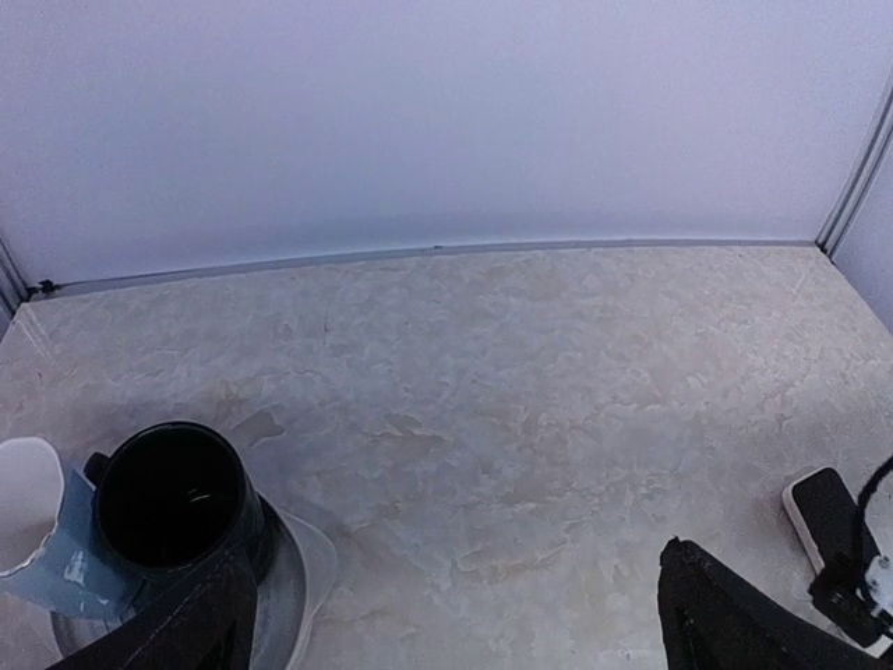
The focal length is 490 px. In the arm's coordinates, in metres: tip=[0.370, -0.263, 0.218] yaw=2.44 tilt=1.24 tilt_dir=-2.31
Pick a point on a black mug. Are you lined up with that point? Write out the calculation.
Black mug: at (175, 501)
Where the gripper would land if lowered straight down: below the picture
Error right in the picture ≈ -0.158 m
Error up in the picture ≈ 0.084 m
Picture right, in the arm's axes = (cos(yaw), sin(yaw)) = (cos(2.44), sin(2.44)) = (-0.764, 0.645)
Picture up, in the arm's axes = (-sin(yaw), cos(yaw)) = (-0.645, -0.764)
Move = error right × picture right + error up × picture up = -0.158 × (-0.764, 0.645) + 0.084 × (-0.645, -0.764) = (0.067, -0.166) m
New position = tip + move = (0.370, -0.263) + (0.067, -0.166) = (0.437, -0.429) m
Length of the move = √(0.067² + (-0.166)²) = 0.179 m
Lined up (within 0.02 m)? 0.179 ≥ 0.02, so no
